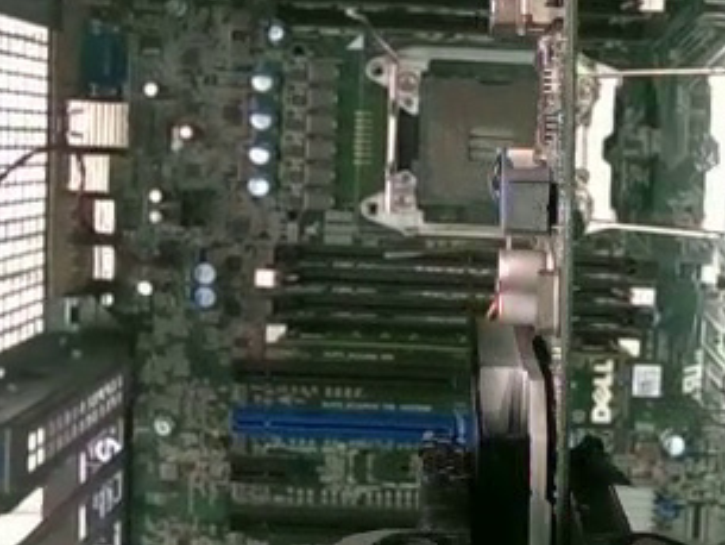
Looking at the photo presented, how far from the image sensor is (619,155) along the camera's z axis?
1.207ft

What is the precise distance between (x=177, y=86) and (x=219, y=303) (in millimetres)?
89

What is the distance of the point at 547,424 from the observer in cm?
13.9

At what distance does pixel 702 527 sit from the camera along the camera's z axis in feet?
1.26

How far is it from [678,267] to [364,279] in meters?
0.13

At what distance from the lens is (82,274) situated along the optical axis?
1.244 feet

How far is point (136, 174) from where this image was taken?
0.39 metres

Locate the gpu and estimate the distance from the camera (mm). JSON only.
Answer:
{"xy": [524, 327], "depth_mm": 156}

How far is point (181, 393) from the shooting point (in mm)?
400

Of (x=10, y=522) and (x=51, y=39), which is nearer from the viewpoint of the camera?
(x=10, y=522)

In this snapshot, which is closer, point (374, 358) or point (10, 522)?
point (10, 522)

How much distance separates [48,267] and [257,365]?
3.50 inches

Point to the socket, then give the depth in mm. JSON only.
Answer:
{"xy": [431, 146], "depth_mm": 373}

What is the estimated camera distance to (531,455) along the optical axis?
0.14m

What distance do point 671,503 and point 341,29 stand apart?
9.27 inches

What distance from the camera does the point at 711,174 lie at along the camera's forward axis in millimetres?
320

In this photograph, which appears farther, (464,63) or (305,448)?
(305,448)

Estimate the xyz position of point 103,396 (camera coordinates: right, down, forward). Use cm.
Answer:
(-9.6, 4.6, 37.0)

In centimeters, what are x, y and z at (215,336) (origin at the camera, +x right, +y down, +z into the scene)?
(-5.9, 2.5, 39.5)
